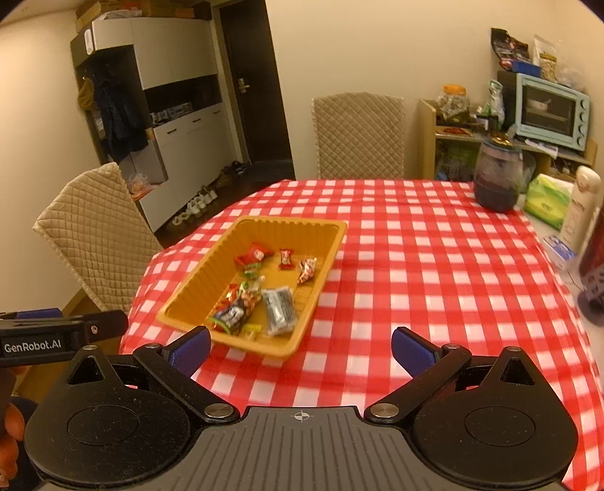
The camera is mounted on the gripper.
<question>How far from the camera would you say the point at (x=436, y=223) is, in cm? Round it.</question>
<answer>55 centimetres</answer>
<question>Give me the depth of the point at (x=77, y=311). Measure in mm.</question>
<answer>1638 millimetres</answer>
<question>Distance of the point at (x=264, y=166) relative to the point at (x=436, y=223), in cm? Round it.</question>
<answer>299 centimetres</answer>
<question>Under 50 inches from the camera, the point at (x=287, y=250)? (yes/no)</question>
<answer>yes</answer>
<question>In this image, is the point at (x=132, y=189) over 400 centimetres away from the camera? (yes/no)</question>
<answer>no</answer>
